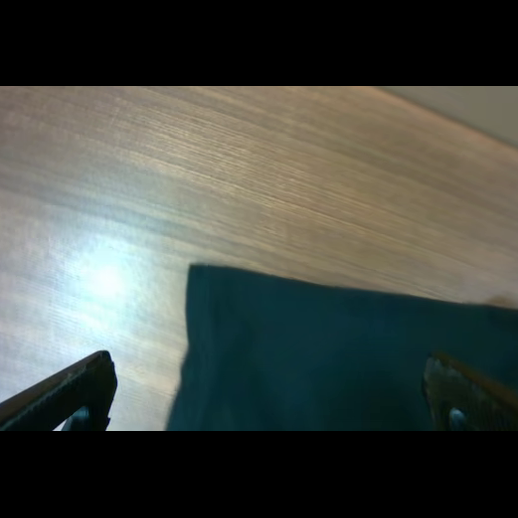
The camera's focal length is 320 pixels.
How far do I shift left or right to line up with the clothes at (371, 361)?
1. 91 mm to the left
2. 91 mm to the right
2
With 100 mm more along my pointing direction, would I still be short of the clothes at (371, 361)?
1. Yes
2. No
1
